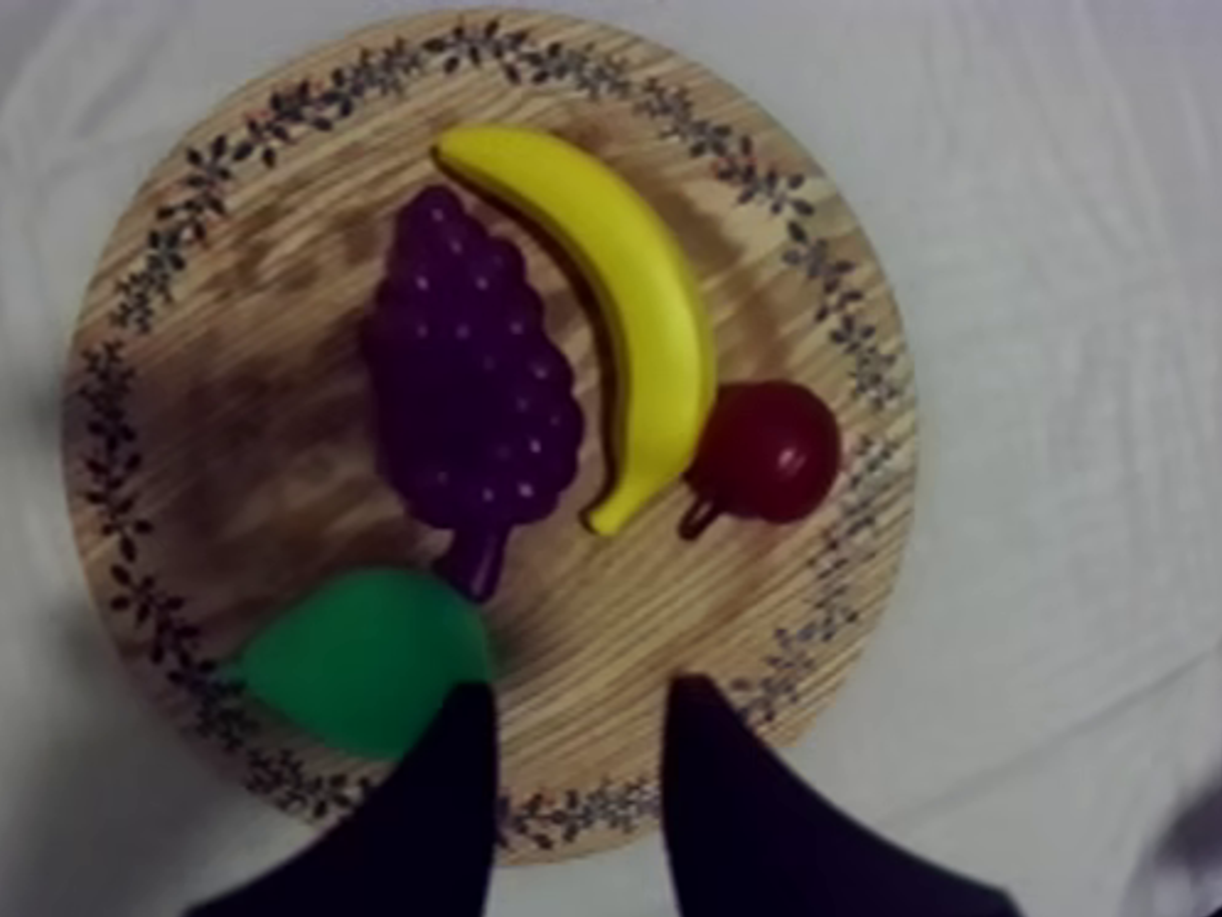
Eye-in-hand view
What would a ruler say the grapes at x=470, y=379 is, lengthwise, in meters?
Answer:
0.110 m
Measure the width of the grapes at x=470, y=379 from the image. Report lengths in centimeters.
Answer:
6.7 cm
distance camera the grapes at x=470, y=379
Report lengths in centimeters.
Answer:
30.5 cm
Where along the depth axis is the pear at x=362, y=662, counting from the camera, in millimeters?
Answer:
304 mm
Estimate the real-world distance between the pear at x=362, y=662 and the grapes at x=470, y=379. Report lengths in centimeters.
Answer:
9.9 cm
